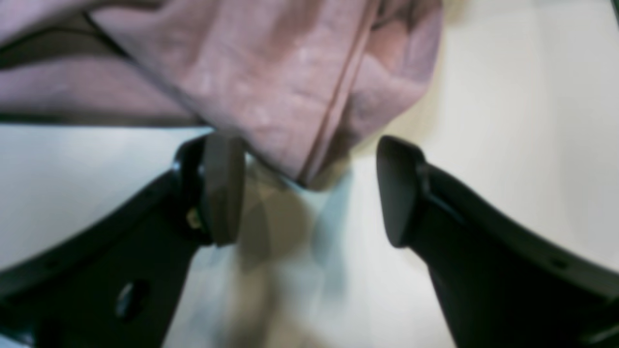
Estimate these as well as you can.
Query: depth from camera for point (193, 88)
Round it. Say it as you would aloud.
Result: Four inches.
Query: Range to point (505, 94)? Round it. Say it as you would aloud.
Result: Six inches.
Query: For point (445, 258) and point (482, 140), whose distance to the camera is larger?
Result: Point (482, 140).
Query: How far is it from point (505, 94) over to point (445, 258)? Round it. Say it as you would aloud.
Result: Five inches.
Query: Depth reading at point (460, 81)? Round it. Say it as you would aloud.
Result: Six inches.
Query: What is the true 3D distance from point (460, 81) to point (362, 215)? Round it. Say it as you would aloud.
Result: Four inches.
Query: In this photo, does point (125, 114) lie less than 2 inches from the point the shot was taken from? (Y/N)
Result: N.
